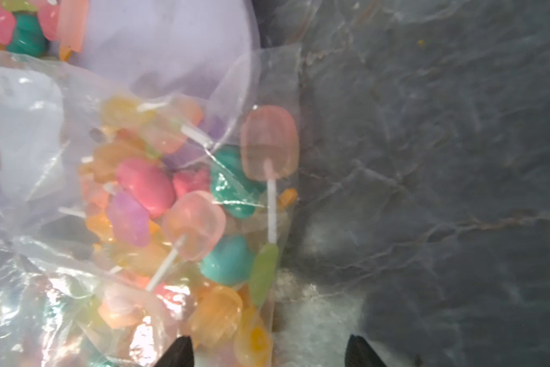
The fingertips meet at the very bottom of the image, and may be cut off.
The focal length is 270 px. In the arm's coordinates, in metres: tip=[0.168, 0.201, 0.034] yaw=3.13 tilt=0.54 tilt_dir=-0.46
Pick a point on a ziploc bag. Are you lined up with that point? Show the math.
Ziploc bag: pixel (5, 137)
Spot straight below the gripper: (296, 313)
Gap right in the image: about -0.129 m
Gap up in the image: about 0.067 m
Image right, in the arm's axes = (cos(yaw), sin(yaw)) = (cos(3.13), sin(3.13)) = (-1.000, 0.012)
Image up, in the arm's axes = (-sin(yaw), cos(yaw)) = (-0.012, -1.000)
Move = gap right * image right + gap up * image up = -0.129 * (-1.000, 0.012) + 0.067 * (-0.012, -1.000) = (0.128, -0.069) m
New position = tip + move = (0.168, 0.201) + (0.128, -0.069) = (0.296, 0.132) m
Distance to move = sqrt(0.128^2 + (-0.069)^2) = 0.145 m
Lined up (within 0.02 m)? 0.145 >= 0.02, so no
